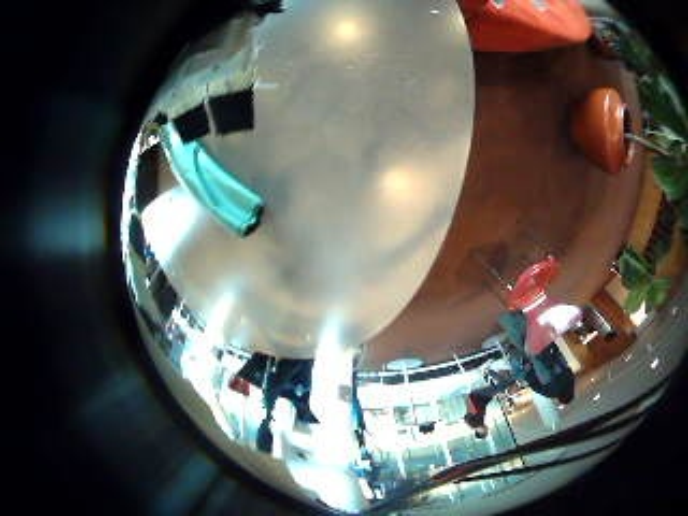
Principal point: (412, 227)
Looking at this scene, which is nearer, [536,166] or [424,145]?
[424,145]

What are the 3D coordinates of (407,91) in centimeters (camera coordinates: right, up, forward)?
(-0.4, 9.3, 8.9)

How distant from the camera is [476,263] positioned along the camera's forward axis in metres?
1.268

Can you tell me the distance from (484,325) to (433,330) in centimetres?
80.3

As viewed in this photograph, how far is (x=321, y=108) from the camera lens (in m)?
0.085

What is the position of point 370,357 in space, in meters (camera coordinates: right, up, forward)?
(-0.622, -1.921, 1.912)

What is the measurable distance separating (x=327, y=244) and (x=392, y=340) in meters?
2.072

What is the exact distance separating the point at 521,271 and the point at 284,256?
1882mm

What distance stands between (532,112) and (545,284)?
1.182 meters

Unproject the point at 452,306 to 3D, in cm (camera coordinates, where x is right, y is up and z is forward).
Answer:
(39.9, -80.4, 151.2)

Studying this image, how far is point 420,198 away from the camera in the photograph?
0.128 meters

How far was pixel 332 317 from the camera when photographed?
181 millimetres

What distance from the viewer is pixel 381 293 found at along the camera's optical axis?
0.564ft

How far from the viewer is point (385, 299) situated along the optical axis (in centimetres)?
17.8

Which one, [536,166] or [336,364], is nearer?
[336,364]

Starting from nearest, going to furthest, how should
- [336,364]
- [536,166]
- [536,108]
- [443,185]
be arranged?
[443,185], [336,364], [536,108], [536,166]

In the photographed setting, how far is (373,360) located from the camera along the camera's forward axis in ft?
6.430

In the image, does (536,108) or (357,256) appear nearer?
(357,256)

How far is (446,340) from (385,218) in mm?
2437

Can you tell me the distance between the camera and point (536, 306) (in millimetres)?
923

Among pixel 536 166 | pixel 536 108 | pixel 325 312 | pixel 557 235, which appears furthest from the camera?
pixel 557 235

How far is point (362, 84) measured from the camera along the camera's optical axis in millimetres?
82

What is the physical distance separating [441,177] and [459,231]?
3.330ft
